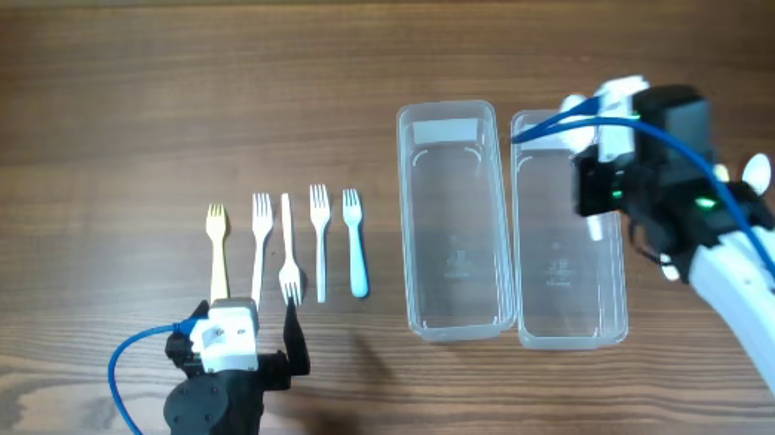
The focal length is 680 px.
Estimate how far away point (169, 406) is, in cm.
59.5
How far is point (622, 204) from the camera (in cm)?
67.4
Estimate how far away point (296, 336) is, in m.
0.722
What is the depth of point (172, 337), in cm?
71.1
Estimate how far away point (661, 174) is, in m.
0.585
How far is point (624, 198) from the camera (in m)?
0.664
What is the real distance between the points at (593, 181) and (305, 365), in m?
0.371
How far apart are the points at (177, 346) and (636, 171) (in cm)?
50.0
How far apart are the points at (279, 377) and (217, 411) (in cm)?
14.2
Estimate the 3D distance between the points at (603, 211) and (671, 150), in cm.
15.0
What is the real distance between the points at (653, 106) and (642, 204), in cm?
9.5
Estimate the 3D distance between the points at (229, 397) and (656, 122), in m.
0.445
